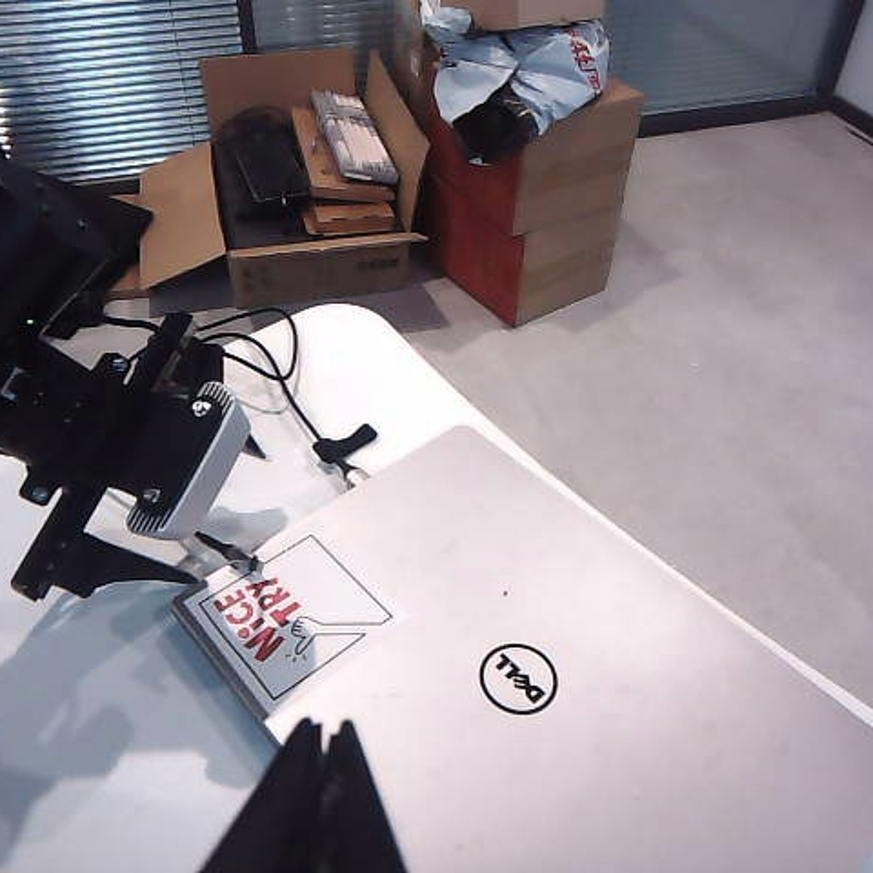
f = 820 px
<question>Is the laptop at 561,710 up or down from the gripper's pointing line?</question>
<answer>You'd move down.</answer>
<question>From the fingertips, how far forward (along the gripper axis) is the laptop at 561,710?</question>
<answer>That'd be 0.222 m.</answer>
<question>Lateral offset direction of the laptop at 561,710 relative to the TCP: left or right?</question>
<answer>Right, as far as I can tell.</answer>
